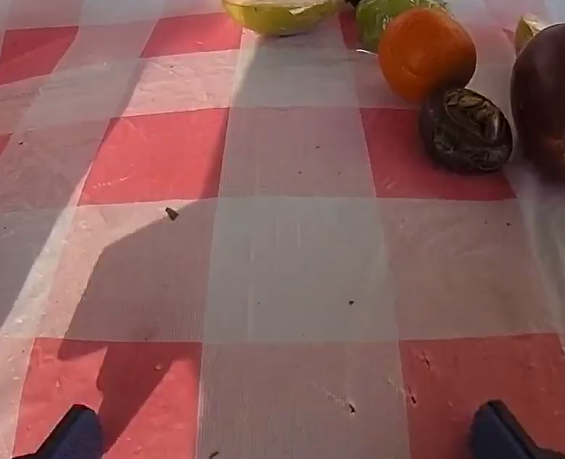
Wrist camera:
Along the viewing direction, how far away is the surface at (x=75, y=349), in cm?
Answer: The surface at (x=75, y=349) sits about 12.4 centimetres away.
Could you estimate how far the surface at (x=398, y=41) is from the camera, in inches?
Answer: About 6.9 inches from the camera.
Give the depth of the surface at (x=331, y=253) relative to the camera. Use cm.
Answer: It's about 14.4 centimetres away.
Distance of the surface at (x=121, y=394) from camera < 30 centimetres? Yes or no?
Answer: yes
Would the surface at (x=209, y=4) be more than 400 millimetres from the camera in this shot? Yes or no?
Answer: no
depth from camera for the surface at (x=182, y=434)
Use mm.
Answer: The surface at (x=182, y=434) sits about 108 millimetres away.
